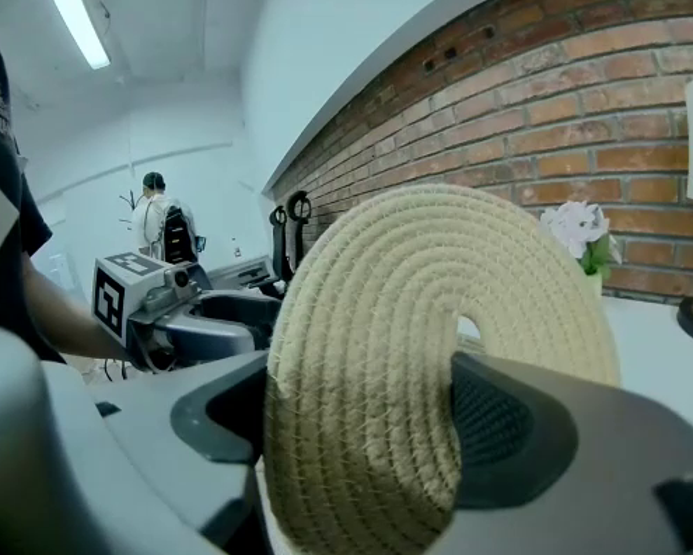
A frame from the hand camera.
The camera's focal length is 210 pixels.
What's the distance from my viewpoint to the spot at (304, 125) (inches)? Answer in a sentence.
The spot at (304, 125) has a depth from the camera of 34.1 inches.
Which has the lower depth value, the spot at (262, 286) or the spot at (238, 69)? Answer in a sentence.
The nearer to the camera, of the spot at (262, 286) and the spot at (238, 69), is the spot at (262, 286).
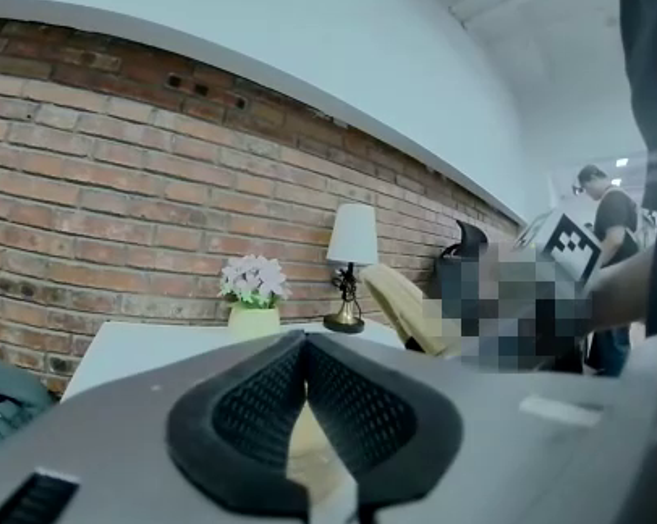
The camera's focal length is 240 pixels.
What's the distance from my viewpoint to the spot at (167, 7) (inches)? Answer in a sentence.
The spot at (167, 7) has a depth from the camera of 11.4 inches.
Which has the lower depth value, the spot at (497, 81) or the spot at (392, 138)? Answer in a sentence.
The nearer to the camera, of the spot at (497, 81) and the spot at (392, 138), is the spot at (392, 138).
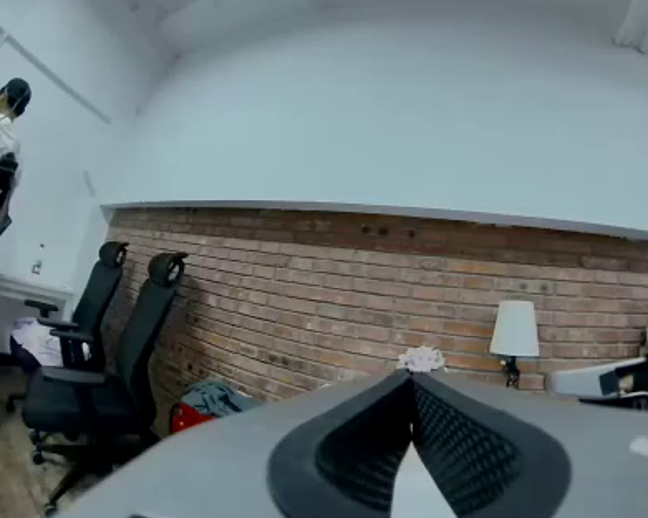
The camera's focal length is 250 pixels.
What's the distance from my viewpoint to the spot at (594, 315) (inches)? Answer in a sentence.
The spot at (594, 315) has a depth from the camera of 22.3 inches.
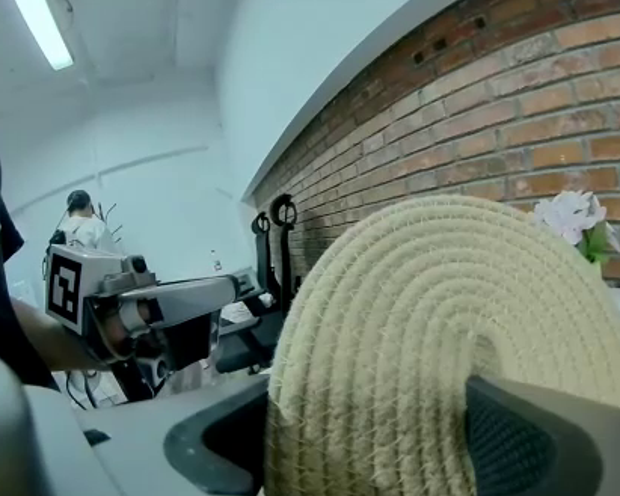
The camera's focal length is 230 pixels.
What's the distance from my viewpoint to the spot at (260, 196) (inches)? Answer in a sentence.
The spot at (260, 196) has a depth from the camera of 92.5 inches.
